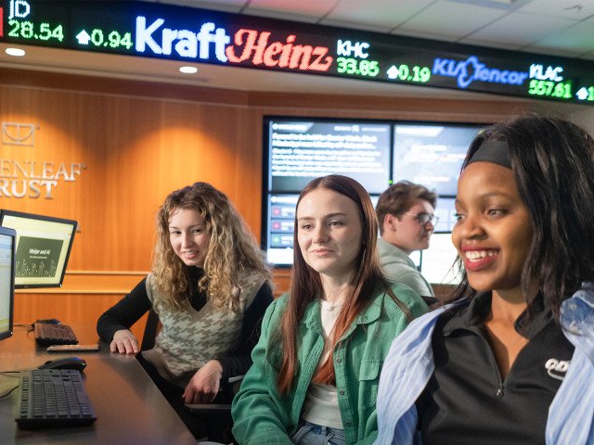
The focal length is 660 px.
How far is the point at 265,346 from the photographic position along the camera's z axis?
195cm

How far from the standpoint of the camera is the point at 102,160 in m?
5.22

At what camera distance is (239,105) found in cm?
549

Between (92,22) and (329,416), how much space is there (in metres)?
2.78

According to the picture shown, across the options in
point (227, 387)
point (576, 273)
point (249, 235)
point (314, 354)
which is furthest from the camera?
point (249, 235)

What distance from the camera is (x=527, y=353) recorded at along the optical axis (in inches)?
45.3

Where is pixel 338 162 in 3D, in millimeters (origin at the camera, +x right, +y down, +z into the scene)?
(349, -506, 5581)

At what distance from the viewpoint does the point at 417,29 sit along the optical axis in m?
4.66

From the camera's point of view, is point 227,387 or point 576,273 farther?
point 227,387

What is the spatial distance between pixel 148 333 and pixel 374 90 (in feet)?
10.2

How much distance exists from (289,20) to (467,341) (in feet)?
11.6

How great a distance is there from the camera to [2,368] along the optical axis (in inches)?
83.9

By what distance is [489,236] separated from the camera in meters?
1.18

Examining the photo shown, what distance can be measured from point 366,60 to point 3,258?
2.90 m

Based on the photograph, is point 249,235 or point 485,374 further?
point 249,235

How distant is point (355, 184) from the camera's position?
2003 mm

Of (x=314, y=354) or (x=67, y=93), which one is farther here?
(x=67, y=93)

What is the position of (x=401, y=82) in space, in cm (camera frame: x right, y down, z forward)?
(70, -94, 442)

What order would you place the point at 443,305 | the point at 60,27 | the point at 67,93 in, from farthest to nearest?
1. the point at 67,93
2. the point at 60,27
3. the point at 443,305

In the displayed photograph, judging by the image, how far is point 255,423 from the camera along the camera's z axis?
1787mm

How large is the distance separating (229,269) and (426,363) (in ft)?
4.91

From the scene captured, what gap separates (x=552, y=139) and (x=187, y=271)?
1895 millimetres

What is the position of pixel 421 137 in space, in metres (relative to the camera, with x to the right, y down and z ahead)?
(1.08, -0.73, 5.70)
